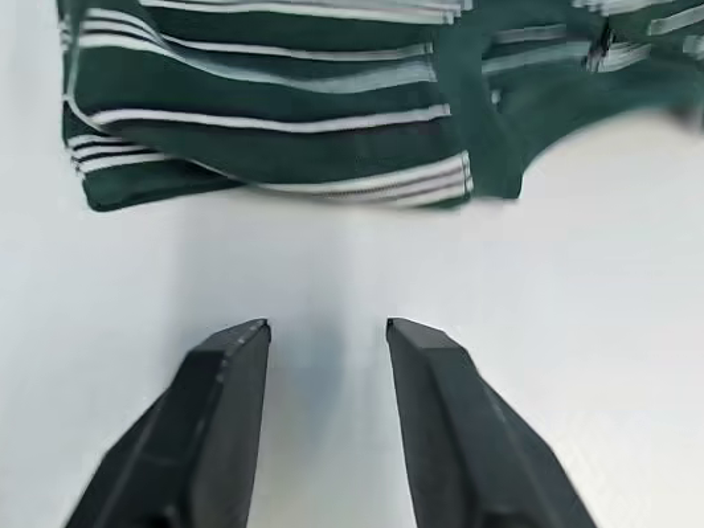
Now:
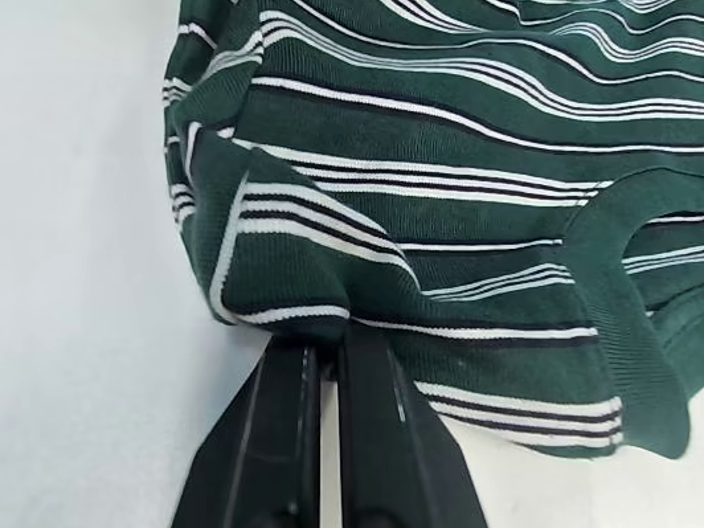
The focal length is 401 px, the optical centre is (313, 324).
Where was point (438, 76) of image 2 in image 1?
out of view
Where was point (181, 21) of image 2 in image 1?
out of view
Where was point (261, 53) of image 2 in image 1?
out of view
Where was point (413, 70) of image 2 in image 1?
out of view
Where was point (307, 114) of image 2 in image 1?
out of view
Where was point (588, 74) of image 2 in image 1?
out of view
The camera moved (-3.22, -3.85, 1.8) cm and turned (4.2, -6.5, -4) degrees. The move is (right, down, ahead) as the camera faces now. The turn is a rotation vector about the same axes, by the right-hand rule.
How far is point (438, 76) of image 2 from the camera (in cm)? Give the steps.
Match in image 1: out of view, so can't triangulate
Depth by eye ~ 13.1 cm
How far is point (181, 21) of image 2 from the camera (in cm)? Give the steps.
Match in image 1: out of view, so can't triangulate
Depth by eye ~ 12.4 cm
